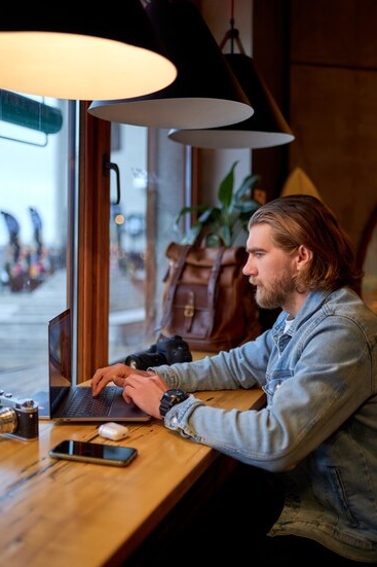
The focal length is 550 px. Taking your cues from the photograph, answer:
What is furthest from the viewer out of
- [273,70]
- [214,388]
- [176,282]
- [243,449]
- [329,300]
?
[273,70]

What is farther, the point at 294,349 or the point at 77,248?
the point at 77,248

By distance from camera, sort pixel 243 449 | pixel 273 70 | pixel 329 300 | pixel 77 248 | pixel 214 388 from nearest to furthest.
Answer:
1. pixel 243 449
2. pixel 329 300
3. pixel 214 388
4. pixel 77 248
5. pixel 273 70

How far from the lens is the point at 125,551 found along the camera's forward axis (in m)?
0.91

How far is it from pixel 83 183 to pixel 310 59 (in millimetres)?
2310

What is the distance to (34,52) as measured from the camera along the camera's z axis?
125cm

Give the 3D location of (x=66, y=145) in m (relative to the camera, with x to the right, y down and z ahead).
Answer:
(-0.46, -0.52, 2.10)

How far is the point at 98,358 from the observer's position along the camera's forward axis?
2.25 meters

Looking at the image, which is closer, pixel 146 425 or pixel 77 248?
pixel 146 425

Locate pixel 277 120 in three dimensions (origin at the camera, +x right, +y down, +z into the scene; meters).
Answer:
(0.31, -0.56, 1.91)

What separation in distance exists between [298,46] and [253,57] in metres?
0.68

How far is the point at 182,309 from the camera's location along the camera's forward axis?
8.22 ft

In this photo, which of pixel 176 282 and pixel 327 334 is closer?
pixel 327 334

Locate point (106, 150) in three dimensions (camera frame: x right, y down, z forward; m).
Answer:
(-0.33, -0.53, 2.22)

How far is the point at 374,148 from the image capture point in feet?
12.8

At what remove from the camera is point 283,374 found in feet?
5.06

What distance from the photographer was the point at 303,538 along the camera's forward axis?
1.37 meters

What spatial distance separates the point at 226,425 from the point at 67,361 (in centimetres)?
60

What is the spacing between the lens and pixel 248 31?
3173 mm

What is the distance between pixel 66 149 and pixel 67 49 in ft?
2.81

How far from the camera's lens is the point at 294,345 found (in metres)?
1.47

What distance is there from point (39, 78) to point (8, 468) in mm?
893

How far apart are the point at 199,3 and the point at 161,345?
2218mm
